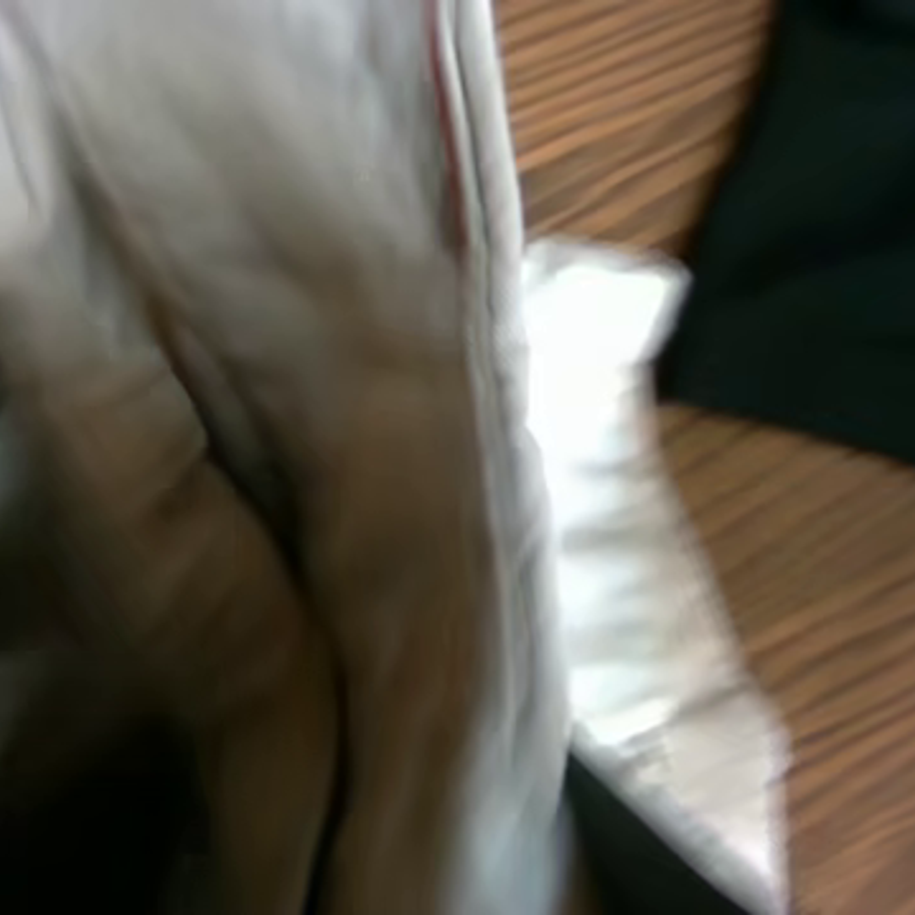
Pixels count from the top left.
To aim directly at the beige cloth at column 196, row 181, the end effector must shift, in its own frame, up.
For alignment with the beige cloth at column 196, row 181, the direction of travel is left.
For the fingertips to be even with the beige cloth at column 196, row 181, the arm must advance 8.2 cm.
